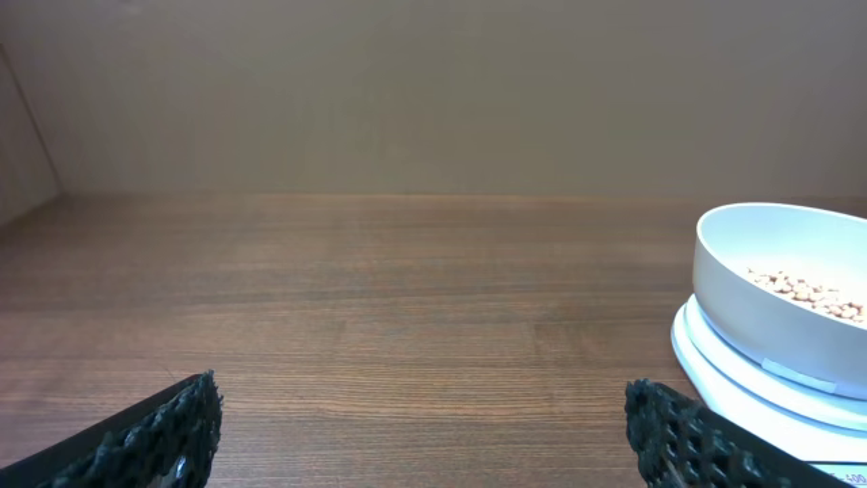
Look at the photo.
- up/down move to align with the white scale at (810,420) (tool frame): 13.9cm down
- the bowl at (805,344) ahead of fingertips along the gripper's axis: 12.5cm
- the white scale forward separation from fingertips along the tool axis: 12.0cm
- the white scale offset left or right of the fingertips: 22.7cm to the right
- the bowl side-to-side offset from the jaws: 20.8cm to the right
